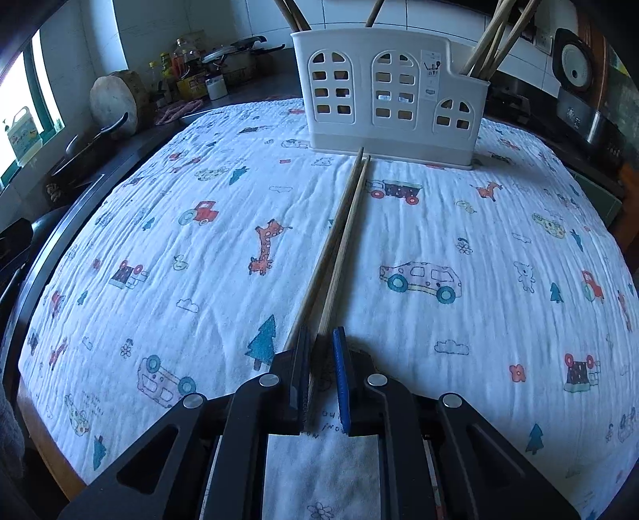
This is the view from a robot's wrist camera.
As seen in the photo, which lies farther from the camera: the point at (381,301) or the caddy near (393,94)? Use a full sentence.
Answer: Checking the point at (381,301) against the caddy near (393,94), the farther from the camera turns out to be the caddy near (393,94).
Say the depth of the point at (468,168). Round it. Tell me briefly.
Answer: The point at (468,168) lies at roughly 22cm from the camera.
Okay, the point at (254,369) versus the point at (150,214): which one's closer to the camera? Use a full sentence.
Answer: Measured from the camera, the closer of the point at (254,369) and the point at (150,214) is the point at (254,369).
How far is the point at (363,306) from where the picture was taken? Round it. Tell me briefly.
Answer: The point at (363,306) appears at a camera distance of 14cm.
